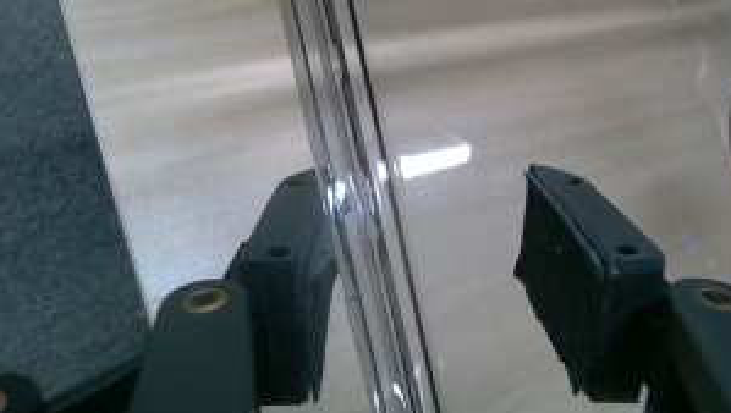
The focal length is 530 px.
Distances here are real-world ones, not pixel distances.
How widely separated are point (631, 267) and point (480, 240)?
0.092 m

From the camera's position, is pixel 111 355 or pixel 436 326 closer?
pixel 436 326

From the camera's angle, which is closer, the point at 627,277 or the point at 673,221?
the point at 627,277

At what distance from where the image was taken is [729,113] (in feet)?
0.781

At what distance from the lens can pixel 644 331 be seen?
73mm

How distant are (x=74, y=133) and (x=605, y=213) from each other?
33.01 inches

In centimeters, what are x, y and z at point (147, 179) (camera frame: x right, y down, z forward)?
(-5.5, -0.7, 13.5)

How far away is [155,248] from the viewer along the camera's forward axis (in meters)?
0.129

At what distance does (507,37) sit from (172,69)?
126 mm

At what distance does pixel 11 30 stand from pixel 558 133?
0.890 m

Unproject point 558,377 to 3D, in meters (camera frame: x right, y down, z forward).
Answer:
(0.055, 0.049, 0.152)

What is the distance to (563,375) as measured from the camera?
15.2 centimetres

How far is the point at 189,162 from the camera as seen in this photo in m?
0.140

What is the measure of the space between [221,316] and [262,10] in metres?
0.126

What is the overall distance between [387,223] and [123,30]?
0.305 feet

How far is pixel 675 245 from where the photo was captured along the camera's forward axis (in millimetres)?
190

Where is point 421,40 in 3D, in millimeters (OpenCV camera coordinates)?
(20, -60, 186)

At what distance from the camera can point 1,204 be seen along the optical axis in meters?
0.708

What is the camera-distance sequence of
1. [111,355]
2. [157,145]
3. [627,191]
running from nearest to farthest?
[157,145] → [627,191] → [111,355]

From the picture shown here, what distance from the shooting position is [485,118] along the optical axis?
18.2 centimetres

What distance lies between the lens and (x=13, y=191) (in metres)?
0.718

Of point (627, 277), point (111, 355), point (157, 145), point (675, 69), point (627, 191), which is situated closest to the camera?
point (627, 277)

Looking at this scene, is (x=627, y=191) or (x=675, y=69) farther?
(x=675, y=69)
